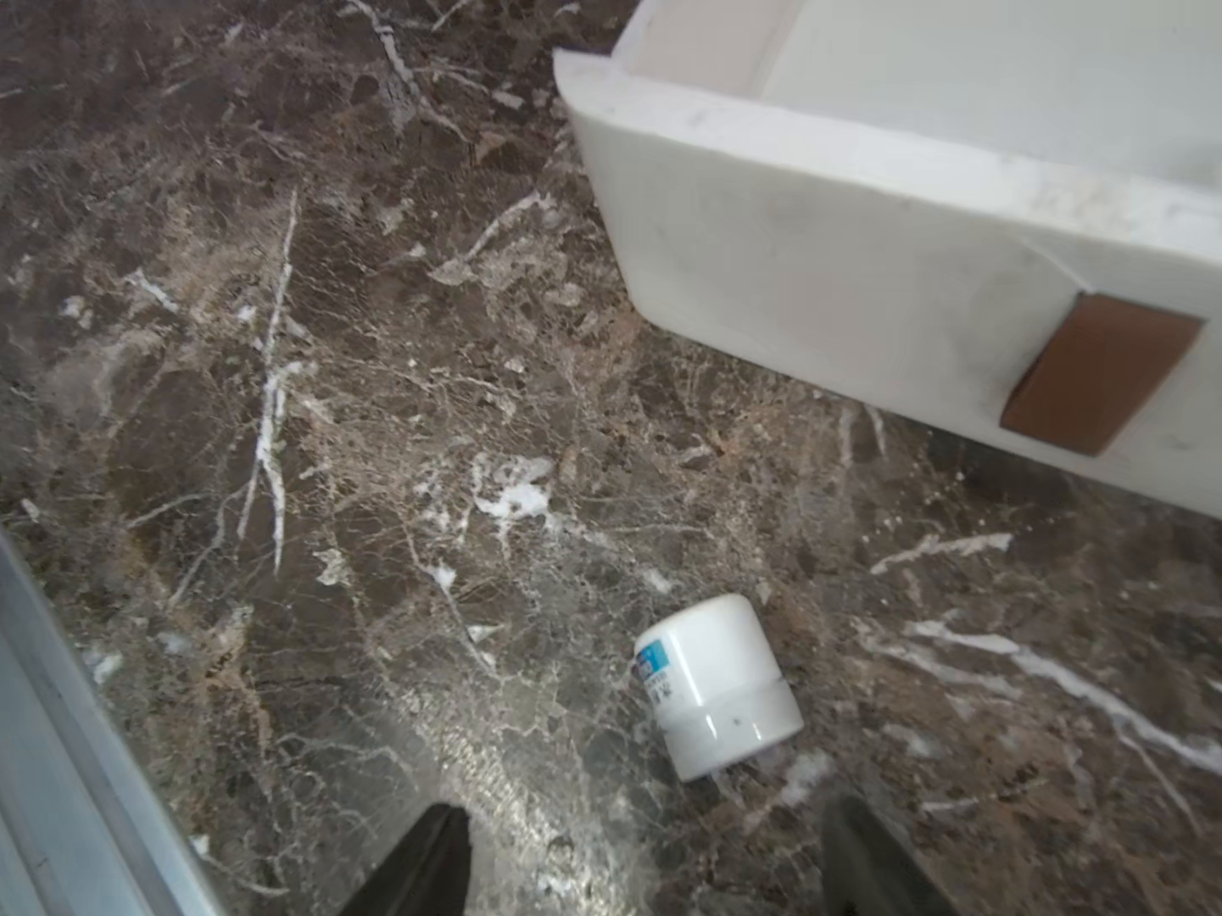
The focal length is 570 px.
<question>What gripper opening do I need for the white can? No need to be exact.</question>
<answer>about 3 cm</answer>
